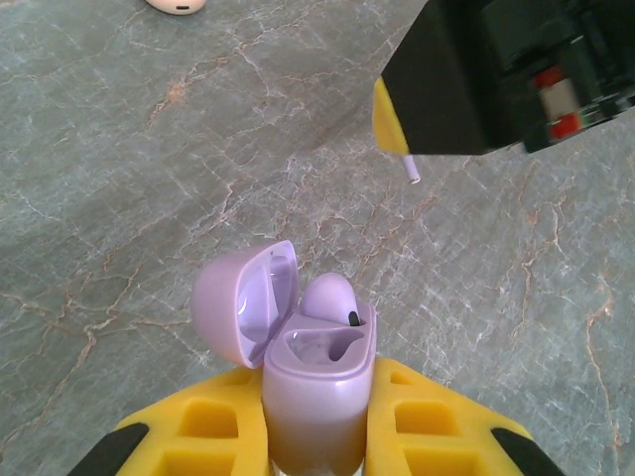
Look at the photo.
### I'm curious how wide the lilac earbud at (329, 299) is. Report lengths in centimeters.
Around 1.1cm, I'd say.

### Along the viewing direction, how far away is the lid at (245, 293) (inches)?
The lid at (245, 293) sits about 3.0in away.

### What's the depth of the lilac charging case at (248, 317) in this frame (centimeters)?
Maybe 7.6cm.

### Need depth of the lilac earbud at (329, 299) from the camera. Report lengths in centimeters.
It's 8.6cm away.

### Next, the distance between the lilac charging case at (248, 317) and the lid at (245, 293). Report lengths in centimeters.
The distance is about 0.5cm.

